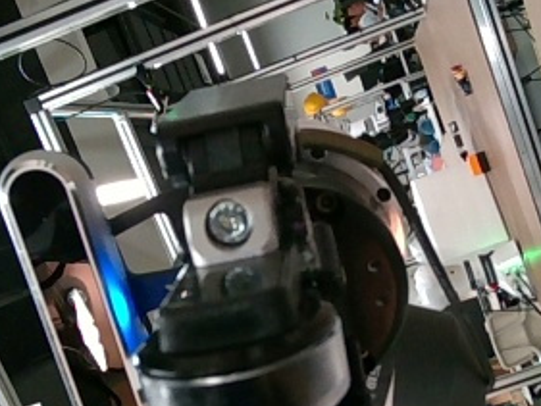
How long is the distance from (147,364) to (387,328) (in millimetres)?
123

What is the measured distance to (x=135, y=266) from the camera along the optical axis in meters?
0.26

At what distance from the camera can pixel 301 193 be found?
0.16 m

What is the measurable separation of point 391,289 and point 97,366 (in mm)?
106

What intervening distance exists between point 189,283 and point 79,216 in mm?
119

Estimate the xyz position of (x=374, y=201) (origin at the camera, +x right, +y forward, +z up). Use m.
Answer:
(0.035, 0.252, 0.001)

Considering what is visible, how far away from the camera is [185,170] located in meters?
0.16

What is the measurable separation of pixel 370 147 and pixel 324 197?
59 millimetres

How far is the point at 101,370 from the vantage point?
0.870ft

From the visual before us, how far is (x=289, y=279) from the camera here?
0.448 ft

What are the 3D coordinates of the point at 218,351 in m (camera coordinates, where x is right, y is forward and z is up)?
(-0.009, 0.132, -0.026)

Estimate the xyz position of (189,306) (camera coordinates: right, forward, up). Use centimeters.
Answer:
(-1.4, 13.6, -1.9)

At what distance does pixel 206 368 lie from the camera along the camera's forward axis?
0.13m

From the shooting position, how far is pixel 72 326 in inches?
10.33

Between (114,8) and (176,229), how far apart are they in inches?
49.79

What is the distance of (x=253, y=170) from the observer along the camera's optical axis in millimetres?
157

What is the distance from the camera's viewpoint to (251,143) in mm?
161

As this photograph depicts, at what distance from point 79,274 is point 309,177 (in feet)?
0.28

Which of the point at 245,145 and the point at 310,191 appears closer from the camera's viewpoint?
the point at 245,145
